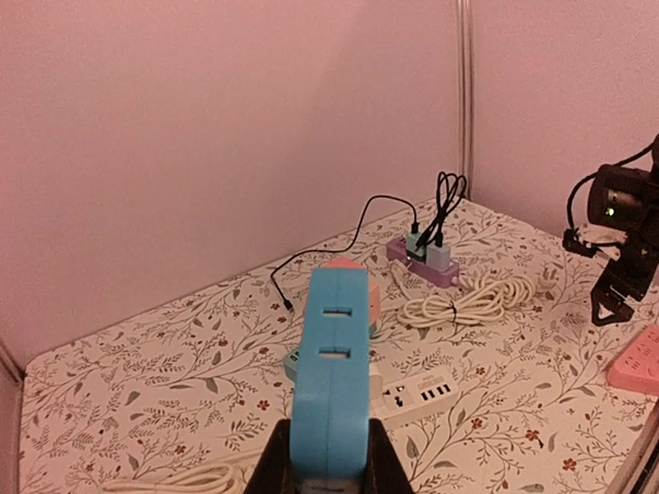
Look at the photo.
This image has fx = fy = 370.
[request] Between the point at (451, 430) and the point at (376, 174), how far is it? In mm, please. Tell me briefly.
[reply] roughly 591 mm
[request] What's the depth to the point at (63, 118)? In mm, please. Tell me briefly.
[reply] It's 459 mm away.
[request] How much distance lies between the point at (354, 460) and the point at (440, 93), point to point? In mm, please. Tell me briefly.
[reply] ~937 mm
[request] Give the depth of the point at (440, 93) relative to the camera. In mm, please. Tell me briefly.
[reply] The depth is 856 mm.
